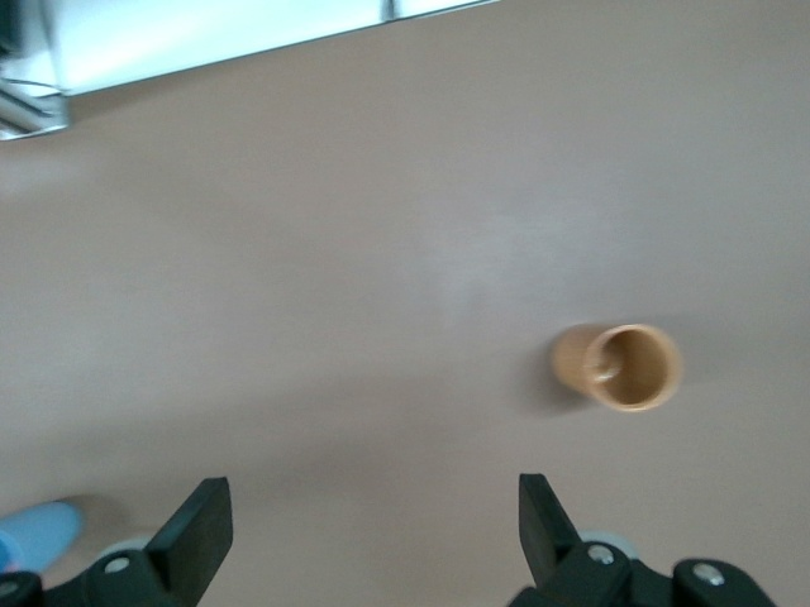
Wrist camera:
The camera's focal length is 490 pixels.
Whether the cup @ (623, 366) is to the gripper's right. Yep.
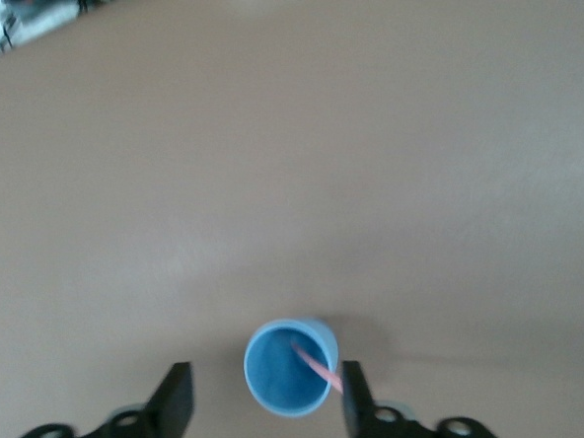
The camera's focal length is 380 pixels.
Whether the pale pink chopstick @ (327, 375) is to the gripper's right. Yep.
